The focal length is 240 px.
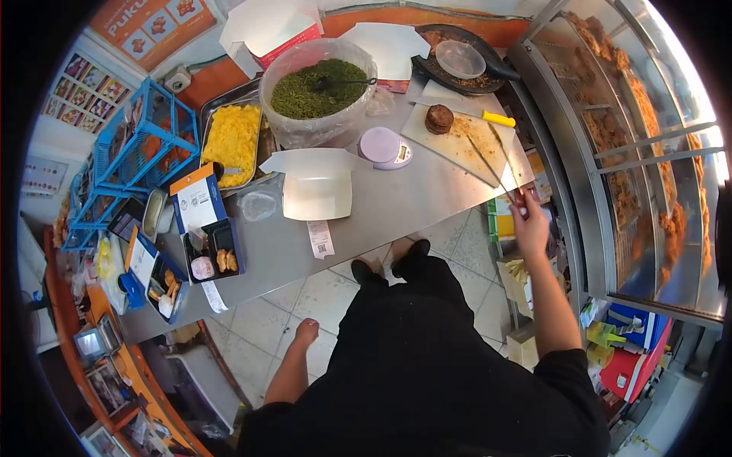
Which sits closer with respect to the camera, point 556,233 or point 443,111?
point 443,111

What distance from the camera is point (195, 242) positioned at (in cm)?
58.3

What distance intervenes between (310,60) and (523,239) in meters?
0.690

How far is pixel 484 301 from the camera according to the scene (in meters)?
1.619

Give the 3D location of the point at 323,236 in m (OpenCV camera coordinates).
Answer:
(-0.148, -0.004, 0.632)

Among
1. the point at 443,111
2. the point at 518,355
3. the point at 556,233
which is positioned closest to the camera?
the point at 443,111

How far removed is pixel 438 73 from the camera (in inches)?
24.17

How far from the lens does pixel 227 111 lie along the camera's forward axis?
1.778 ft

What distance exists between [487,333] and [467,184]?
1449 mm

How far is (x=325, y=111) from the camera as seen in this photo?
47.5 centimetres

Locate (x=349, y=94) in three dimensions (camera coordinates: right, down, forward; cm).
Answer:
(-6.8, -33.7, 47.7)

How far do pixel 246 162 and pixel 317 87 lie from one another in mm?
291

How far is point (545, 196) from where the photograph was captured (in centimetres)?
134.8

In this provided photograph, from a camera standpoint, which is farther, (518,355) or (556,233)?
(556,233)

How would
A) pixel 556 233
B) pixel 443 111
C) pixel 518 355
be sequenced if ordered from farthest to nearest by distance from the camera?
pixel 556 233 > pixel 518 355 > pixel 443 111

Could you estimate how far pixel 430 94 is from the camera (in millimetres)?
647

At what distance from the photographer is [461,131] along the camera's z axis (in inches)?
25.67

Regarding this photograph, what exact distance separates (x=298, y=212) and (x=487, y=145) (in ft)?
2.028

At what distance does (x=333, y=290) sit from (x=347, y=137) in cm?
109.9

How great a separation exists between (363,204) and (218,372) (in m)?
1.850

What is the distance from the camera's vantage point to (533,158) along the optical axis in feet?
4.272

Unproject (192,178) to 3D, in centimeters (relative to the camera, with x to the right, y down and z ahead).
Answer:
(-56.5, -18.0, 53.1)
